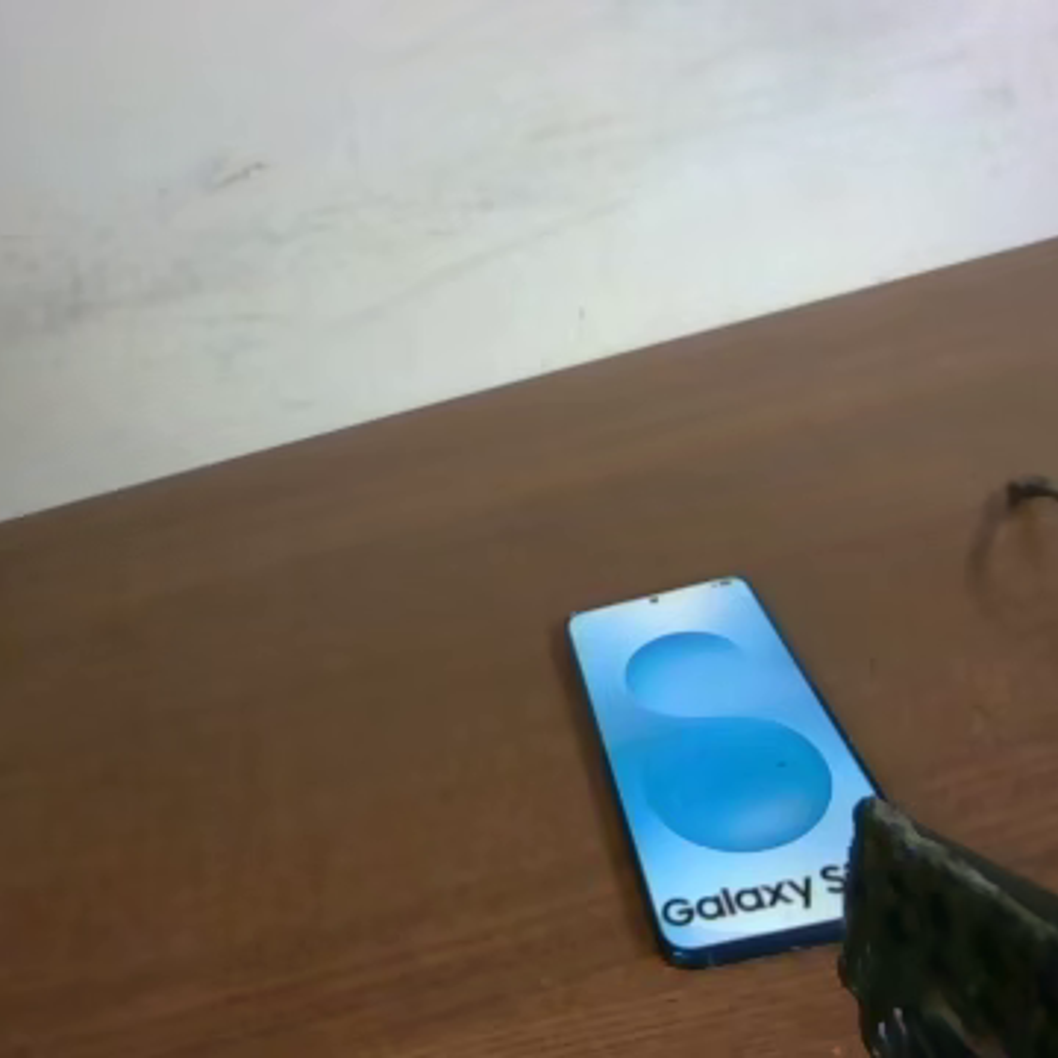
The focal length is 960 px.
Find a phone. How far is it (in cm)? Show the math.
Position in the image: (742, 783)
Endpoints: (620, 802), (843, 738)
Size in pixels = sqrt((843 - 620)^2 + (802 - 738)^2) = 232 px
Actual size ≈ 7.3 cm
Depth = focal length * actual size / size in pixels = 960 * 7.3 / 232 = 30.2 cm
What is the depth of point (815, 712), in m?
0.31
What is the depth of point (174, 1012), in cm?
28.7
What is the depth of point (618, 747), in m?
0.32
